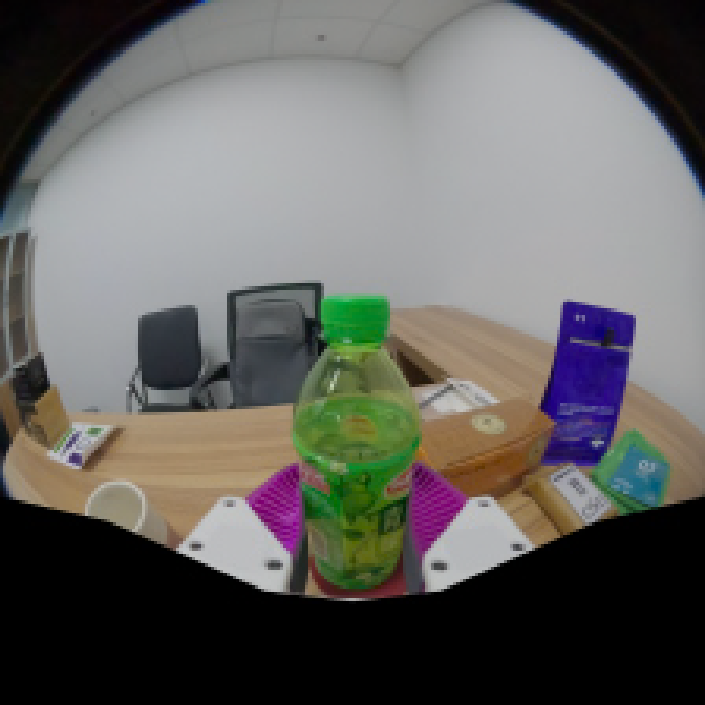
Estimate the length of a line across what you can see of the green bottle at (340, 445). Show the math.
Actual size ≈ 4.4 cm
Edge pixels: (294, 445), (417, 445)
Size in the image = 417 - 294 = 123 px
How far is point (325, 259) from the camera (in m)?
1.429
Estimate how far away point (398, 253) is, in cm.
151.4
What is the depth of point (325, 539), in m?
0.103
